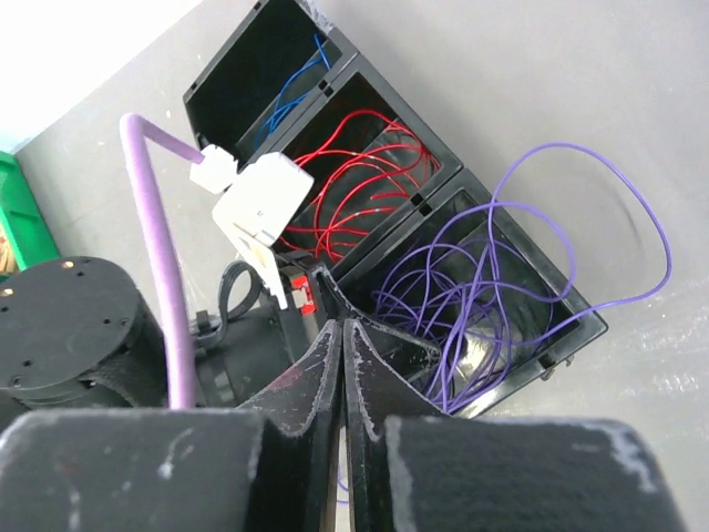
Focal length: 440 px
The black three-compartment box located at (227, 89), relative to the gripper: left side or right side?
left
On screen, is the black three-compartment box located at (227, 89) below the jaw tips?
no
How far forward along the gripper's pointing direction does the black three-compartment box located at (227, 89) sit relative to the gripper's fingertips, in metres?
0.299 m
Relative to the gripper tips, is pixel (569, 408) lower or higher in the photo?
lower
